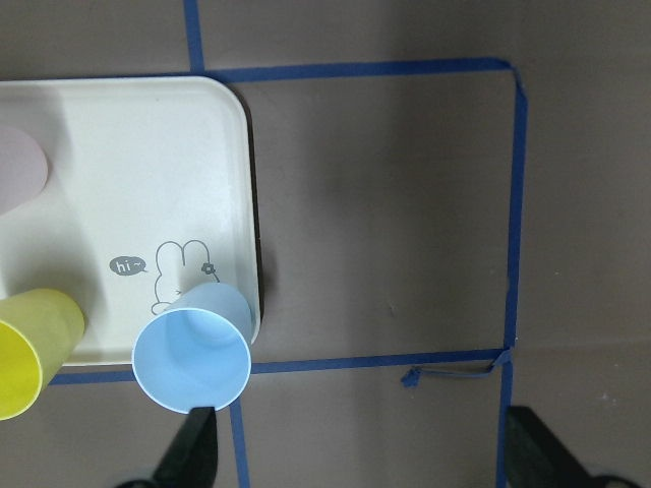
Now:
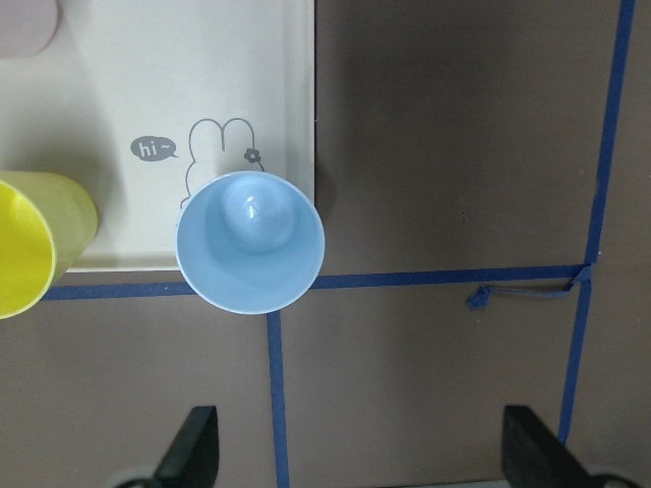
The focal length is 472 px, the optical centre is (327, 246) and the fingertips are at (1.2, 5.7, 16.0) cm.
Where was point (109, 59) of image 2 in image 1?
[90, 198]
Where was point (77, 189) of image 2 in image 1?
[67, 301]
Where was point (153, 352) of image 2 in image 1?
[134, 427]
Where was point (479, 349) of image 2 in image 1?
[415, 422]
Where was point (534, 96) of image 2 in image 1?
[445, 212]
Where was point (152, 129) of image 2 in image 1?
[125, 251]
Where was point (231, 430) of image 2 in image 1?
out of view
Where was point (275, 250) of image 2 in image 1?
[228, 345]
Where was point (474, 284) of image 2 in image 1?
[406, 366]
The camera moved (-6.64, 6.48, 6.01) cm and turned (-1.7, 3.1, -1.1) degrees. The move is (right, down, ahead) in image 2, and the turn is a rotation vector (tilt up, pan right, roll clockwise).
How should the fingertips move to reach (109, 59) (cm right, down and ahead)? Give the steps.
Same point in image 1: (90, 198)
Lens distortion: small
Corrected for the turn = (90, 198) rotated by (1.7, -3.1, 1.1) degrees = (57, 177)
Shift in y = 177 - 59 = 118 px
Pixels from centre = 177 - 246 = -69 px
Depth = (focal length × move down - pixels from centre × move ahead) / shift = (472 × 6.48 - (-69) × 6.01) / 118 = (3058.56 - (-414.69)) / 118 = 3473.25 / 118 = 29.4 cm
Right of the camera = (x - centre x) × depth / focal length = (109 - 327) × 29.4 / 472 = -13.6 cm
Down from the camera = (y - centre y) × depth / focal length = (59 - 246) × 29.4 / 472 = -11.6 cm
Offset = (right, down, depth) - fingertips = (-13.6, -11.6, 29.4) - (1.2, 5.7, 16.0) = (-14.8, -17.3, 13.4) cm
Would closing now pinch that exact spot? no
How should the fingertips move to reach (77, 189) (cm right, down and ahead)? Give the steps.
Same point in image 1: (67, 301)
Lens distortion: small
Corrected for the turn = (67, 301) rotated by (1.7, -3.1, 1.1) degrees = (33, 283)
Shift in y = 283 - 189 = 94 px
Pixels from centre = 283 - 246 = 37 px
Depth = (focal length × move down - pixels from centre × move ahead) / shift = (472 × 6.48 - 37 × 6.01) / 94 = (3058.56 - 222.37) / 94 = 2836.19 / 94 = 30.2 cm
Right of the camera = (x - centre x) × depth / focal length = (77 - 327) × 30.2 / 472 = -16.0 cm
Down from the camera = (y - centre y) × depth / focal length = (189 - 246) × 30.2 / 472 = -3.6 cm
Offset = (right, down, depth) - fingertips = (-16.0, -3.6, 30.2) - (1.2, 5.7, 16.0) = (-17.2, -9.3, 14.2) cm
Would closing now pinch that exact spot? no
